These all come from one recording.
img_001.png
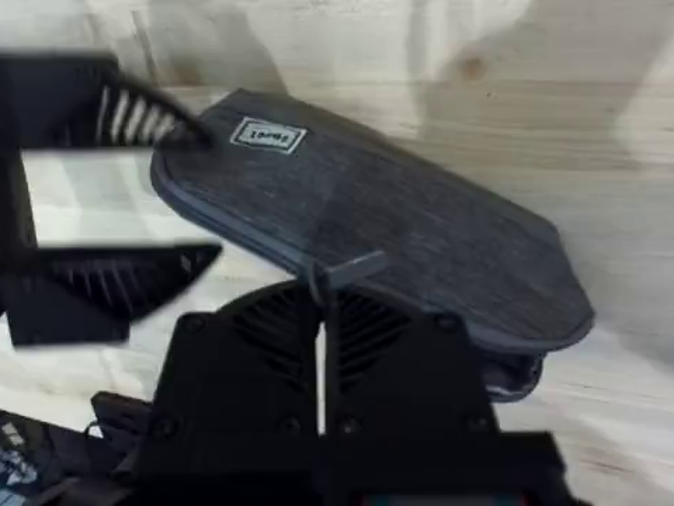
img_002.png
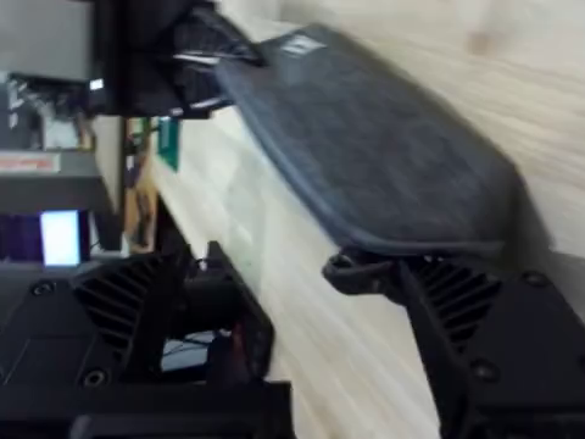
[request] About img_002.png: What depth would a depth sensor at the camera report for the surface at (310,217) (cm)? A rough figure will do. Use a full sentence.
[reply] Looking through the camera, the surface at (310,217) is about 39 centimeters away.
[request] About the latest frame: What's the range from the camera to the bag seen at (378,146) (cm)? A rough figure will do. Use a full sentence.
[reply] The bag seen at (378,146) is at a depth of 22 centimeters.
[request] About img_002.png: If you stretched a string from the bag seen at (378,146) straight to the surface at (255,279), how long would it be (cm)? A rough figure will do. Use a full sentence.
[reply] From the bag seen at (378,146) to the surface at (255,279) it is 31 centimeters.
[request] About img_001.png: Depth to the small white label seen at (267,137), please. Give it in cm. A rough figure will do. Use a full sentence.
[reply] From the lens, the small white label seen at (267,137) is about 26 centimeters away.
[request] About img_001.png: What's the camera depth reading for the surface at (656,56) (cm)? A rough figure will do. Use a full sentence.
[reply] Looking through the camera, the surface at (656,56) is about 24 centimeters away.
